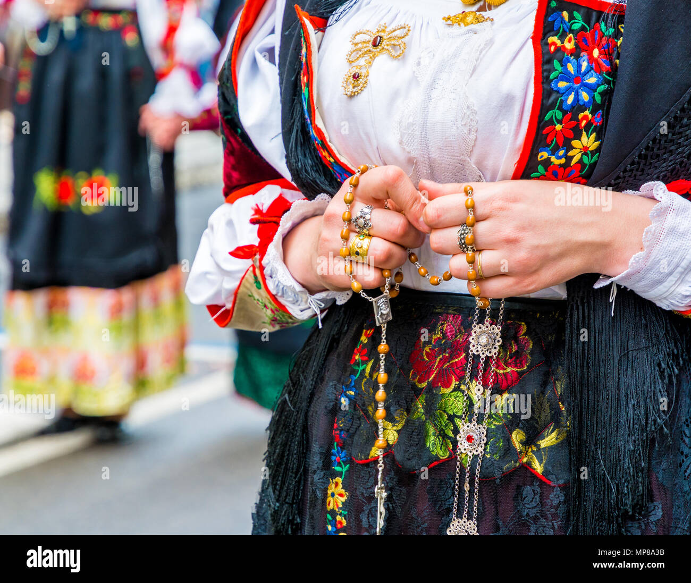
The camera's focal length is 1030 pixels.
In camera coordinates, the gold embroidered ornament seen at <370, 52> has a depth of 97.3 centimeters.
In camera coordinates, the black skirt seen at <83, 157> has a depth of 220.1 centimeters.
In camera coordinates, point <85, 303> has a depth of 224.9 centimeters.
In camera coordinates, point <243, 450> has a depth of 244.2 centimeters.
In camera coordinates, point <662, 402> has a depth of 91.8 centimeters.
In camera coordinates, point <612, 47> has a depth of 91.1 centimeters.
